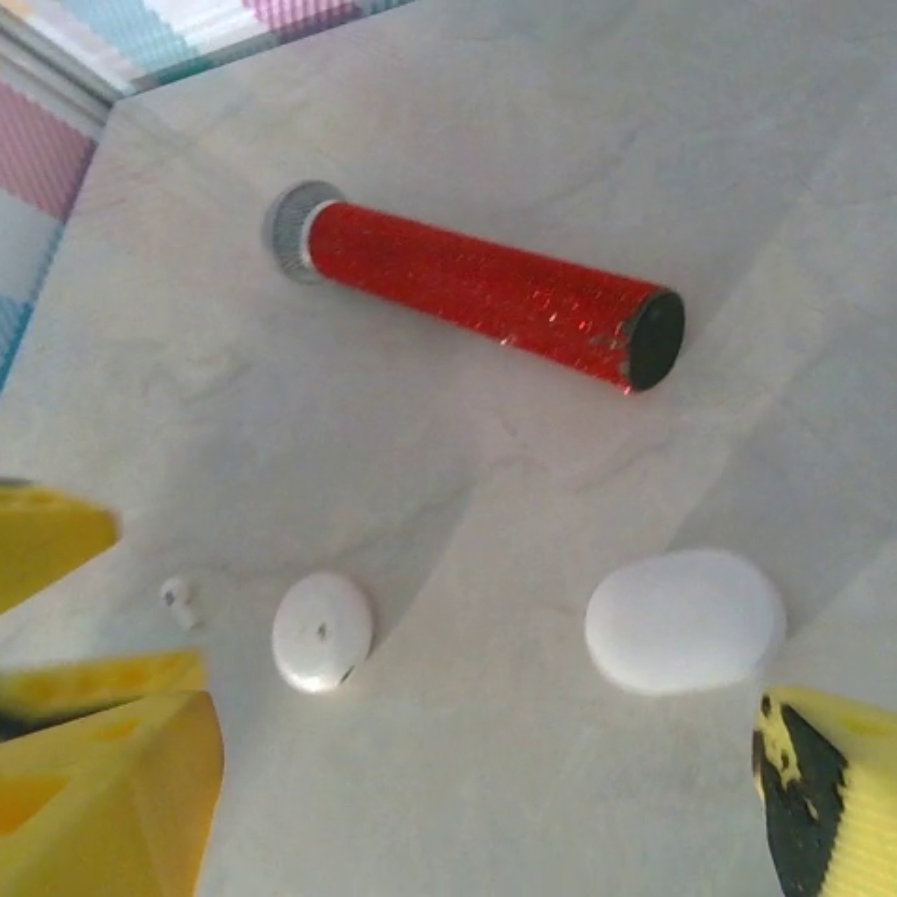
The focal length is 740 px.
In terms of horizontal position, does the small round white disc at (322, 630) sit left of the gripper?
(a) Yes
(b) No
Answer: (a)
For the white oval case at (686, 621) to reach the location of the small round white disc at (322, 630), what distances along the camera's left/right, up/down and forward/back are needed?
(a) 12.7 centimetres left, 2.4 centimetres down, 8.7 centimetres forward
(b) 12.7 centimetres right, 2.4 centimetres up, 8.7 centimetres forward
(c) 12.7 centimetres right, 2.4 centimetres down, 8.7 centimetres forward
(d) 12.7 centimetres left, 2.4 centimetres up, 8.7 centimetres forward
Answer: (a)
Is the white oval case at (686, 621) sitting left or right of the tiny white earbud at (178, 598) in the photo?
(a) left
(b) right
Answer: (b)
If someone dragged the white oval case at (686, 621) to the tiny white earbud at (178, 598), would that drag bring the object closer to the camera or farther from it?
(a) farther
(b) closer
Answer: (a)
